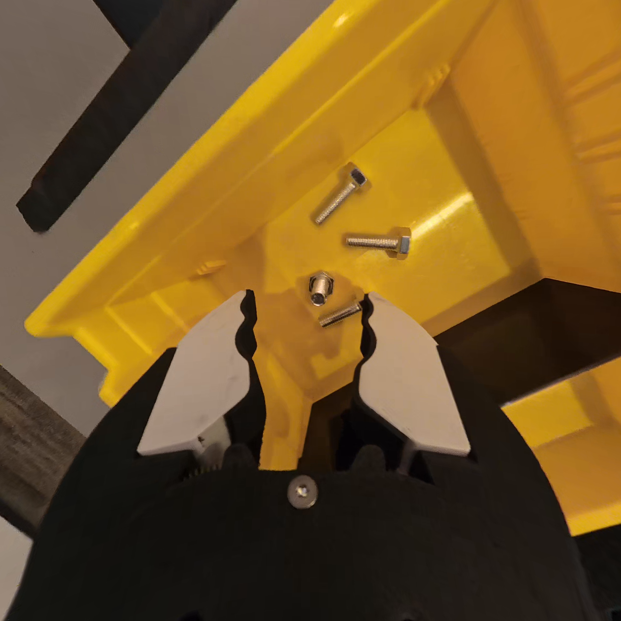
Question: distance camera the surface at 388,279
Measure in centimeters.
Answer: Approximately 17.5 centimeters

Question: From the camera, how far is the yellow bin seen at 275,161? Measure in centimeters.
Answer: Approximately 9.7 centimeters

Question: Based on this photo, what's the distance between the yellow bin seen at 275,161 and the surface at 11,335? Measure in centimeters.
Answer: Approximately 28.2 centimeters

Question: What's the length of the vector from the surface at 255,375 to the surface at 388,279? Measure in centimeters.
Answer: Approximately 12.5 centimeters

